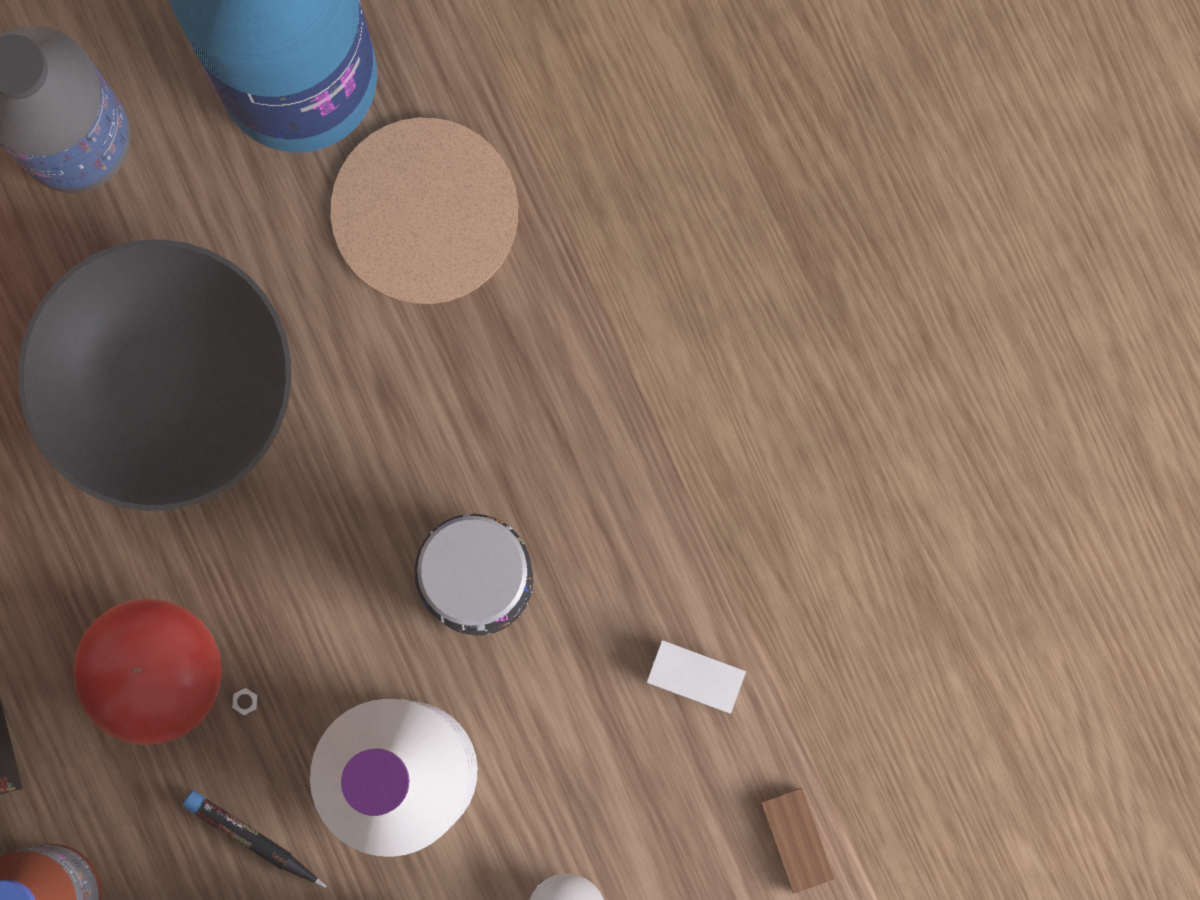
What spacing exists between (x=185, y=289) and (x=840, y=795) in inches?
34.82

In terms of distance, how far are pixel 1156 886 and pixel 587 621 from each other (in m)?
0.855

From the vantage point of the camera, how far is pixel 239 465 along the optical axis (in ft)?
5.470

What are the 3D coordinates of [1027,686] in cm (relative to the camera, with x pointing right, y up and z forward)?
(33.1, -18.3, 240.1)

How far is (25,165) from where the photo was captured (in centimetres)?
164.4

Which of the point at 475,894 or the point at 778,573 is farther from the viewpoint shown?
the point at 778,573

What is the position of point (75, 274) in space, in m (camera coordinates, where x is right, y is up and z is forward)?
(-0.282, 0.094, 1.666)

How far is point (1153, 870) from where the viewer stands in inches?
94.09

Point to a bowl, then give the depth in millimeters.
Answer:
[154, 375], 1699 millimeters

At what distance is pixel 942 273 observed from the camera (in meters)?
2.428

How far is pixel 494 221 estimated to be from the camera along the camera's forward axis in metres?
1.709

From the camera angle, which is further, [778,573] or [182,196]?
[778,573]

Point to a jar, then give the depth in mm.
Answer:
(474, 574), 1579 mm

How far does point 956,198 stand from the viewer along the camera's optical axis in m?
2.433

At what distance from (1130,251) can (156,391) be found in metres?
0.993

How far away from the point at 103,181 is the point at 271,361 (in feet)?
0.461

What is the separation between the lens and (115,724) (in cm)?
162.8

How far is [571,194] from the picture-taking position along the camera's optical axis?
243.0 cm

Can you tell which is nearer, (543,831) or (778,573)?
(543,831)
